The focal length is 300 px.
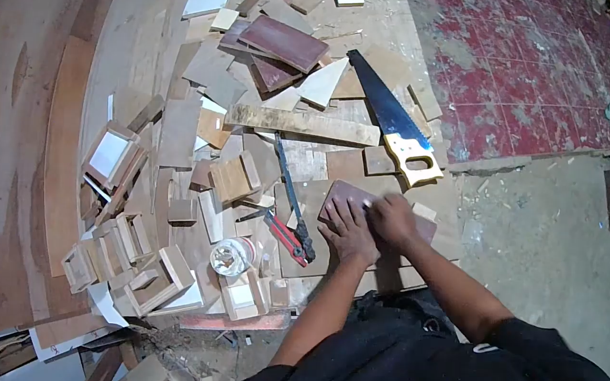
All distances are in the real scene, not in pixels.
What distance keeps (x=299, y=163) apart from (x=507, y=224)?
51.94 inches

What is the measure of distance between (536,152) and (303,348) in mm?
1620

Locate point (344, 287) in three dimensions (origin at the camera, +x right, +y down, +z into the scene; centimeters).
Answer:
(6.9, 17.5, 50.6)

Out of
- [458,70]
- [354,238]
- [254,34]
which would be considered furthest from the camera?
[458,70]

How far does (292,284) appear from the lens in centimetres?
70.5

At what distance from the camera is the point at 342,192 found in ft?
2.231

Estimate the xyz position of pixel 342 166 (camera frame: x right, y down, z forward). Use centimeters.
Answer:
(9.3, -6.0, 72.2)

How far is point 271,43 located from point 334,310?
625mm

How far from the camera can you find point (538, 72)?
1295 millimetres

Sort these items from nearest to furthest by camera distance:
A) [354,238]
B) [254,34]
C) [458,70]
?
1. [354,238]
2. [254,34]
3. [458,70]

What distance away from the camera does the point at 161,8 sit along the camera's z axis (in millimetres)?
799

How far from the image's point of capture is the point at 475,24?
135.2cm

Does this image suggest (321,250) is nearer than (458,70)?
Yes

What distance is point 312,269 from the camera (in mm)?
678

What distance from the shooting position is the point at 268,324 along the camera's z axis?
0.757m

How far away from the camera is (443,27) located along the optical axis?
1377 mm

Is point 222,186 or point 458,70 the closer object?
point 222,186

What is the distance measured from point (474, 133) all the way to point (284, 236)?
45.27 inches

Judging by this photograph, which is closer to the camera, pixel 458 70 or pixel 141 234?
pixel 141 234

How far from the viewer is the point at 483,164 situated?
130.3cm

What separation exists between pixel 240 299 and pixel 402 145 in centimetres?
74.2

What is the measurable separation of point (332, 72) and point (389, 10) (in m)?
0.315

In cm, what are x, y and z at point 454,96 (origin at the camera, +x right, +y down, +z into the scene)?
(75.0, -50.5, 132.8)
